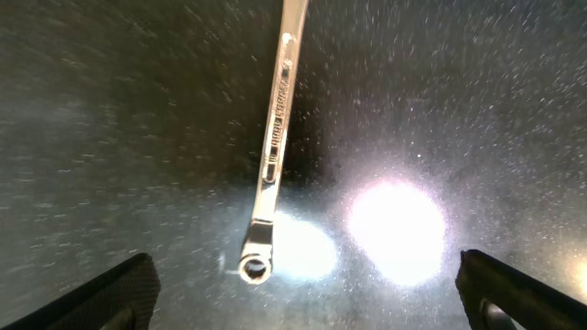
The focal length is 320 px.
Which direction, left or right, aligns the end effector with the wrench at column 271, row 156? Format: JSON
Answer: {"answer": "left"}
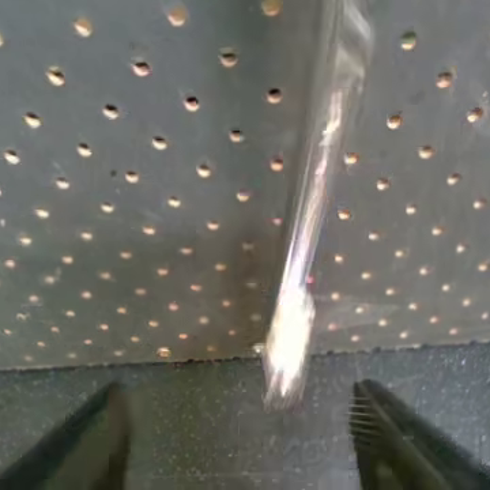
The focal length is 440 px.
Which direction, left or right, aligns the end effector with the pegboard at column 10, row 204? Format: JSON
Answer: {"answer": "left"}
